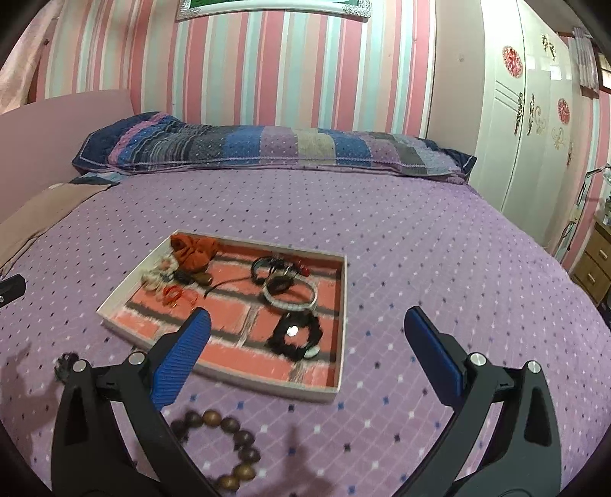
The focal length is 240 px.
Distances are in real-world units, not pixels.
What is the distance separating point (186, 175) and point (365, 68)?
134.1cm

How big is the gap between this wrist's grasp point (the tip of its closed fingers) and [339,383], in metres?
0.128

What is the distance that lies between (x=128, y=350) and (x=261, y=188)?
0.619 meters

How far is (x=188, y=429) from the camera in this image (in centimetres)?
15.4

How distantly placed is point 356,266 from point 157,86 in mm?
1844

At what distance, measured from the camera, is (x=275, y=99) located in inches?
53.67

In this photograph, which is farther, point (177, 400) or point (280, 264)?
point (280, 264)

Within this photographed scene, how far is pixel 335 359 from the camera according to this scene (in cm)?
25.2

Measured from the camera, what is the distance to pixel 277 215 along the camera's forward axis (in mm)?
573

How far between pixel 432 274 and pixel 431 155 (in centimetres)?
102.6

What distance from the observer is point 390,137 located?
1.240m

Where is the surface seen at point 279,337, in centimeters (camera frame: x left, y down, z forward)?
(3.0, 11.2, 26.7)

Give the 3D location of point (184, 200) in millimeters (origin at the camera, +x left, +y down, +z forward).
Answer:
(366, -131, 645)

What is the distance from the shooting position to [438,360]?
0.073 metres

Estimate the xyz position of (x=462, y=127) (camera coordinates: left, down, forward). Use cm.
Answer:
(-95.2, -69.9, 106.5)

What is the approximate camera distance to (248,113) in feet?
4.599

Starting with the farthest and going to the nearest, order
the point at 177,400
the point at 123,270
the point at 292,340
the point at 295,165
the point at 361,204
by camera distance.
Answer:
the point at 295,165 > the point at 361,204 > the point at 123,270 > the point at 292,340 > the point at 177,400

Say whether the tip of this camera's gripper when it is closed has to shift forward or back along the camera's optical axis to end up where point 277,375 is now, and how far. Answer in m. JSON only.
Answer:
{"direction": "forward", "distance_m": 0.107}

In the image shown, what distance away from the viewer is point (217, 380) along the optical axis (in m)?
0.219

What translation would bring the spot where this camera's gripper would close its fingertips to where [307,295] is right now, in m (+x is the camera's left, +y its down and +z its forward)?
(-0.003, 0.042, 0.225)

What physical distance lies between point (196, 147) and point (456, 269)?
3.507 ft

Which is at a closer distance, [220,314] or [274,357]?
[274,357]

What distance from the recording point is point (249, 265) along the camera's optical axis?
1.324 ft

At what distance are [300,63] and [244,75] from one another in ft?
1.255

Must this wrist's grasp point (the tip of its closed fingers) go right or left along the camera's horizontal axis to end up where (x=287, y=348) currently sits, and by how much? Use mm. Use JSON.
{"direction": "left", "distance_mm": 21}

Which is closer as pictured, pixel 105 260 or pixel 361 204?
pixel 105 260

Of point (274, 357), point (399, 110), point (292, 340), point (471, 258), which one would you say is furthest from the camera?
point (399, 110)
